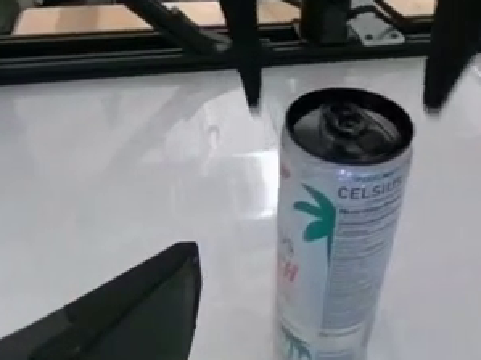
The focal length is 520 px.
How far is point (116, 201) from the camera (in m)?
0.400
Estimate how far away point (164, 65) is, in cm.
54.8
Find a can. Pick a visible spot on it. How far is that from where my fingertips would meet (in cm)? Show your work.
Where the fingertips would meet: pixel (358, 268), depth ≈ 10.9 cm
Can: pixel (348, 132), depth ≈ 21.5 cm
Ahead = object depth - fingertip depth = 21.5 - 10.9 = 10.6 cm
Right of the fingertips ≈ 0.6 cm
Down from the fingertips ≈ -3.8 cm
Distance = √(ahead² + right² + down²) = √(10.6² + 0.6² + (-3.8)²) = 11.3 cm
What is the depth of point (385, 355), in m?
0.310
